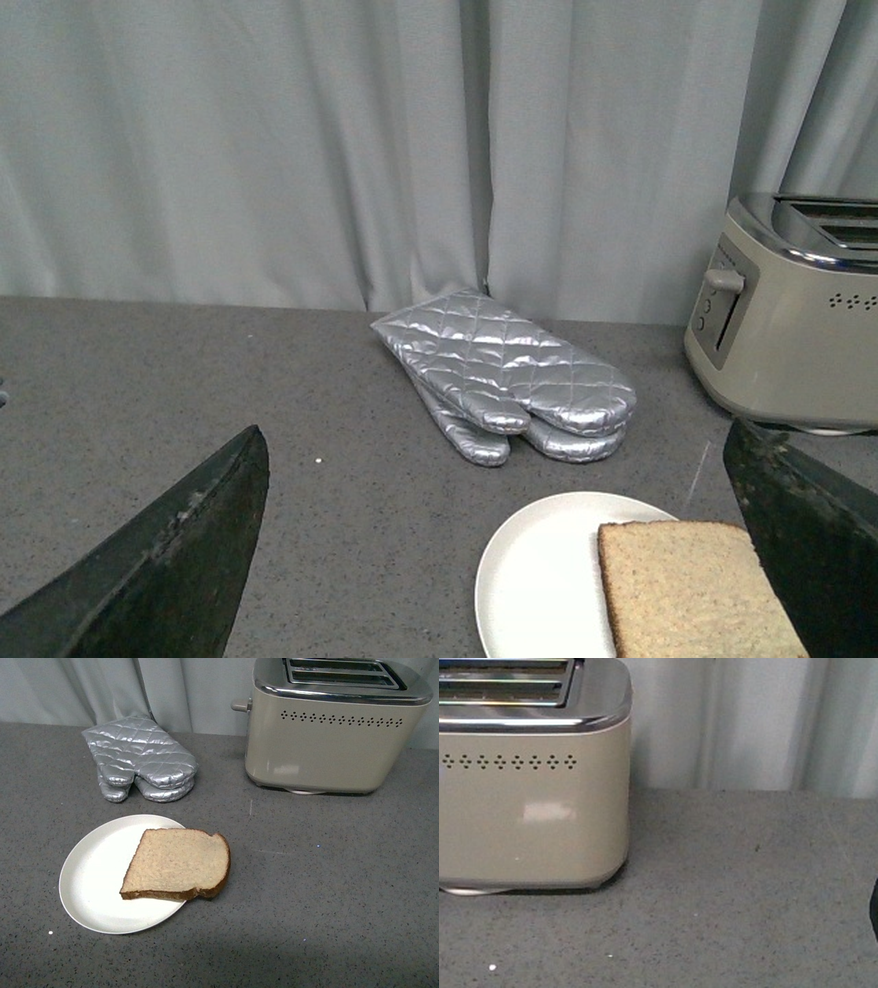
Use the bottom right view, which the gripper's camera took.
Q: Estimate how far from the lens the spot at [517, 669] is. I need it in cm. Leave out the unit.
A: 47.4
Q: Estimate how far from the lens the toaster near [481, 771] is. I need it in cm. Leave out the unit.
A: 40.6
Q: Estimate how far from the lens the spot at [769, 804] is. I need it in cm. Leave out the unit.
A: 65.3
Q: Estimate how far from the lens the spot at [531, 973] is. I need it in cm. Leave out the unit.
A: 43.0
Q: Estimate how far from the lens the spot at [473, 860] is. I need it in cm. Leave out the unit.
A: 46.1
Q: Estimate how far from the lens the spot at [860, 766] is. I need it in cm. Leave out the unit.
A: 67.2
